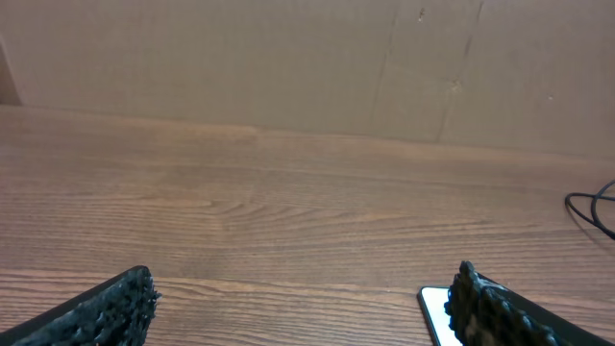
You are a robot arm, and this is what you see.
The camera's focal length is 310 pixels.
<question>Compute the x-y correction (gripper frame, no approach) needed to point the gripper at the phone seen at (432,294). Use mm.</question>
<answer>right by 121 and down by 164</answer>
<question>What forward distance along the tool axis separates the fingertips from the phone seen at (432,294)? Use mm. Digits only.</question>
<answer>147</answer>
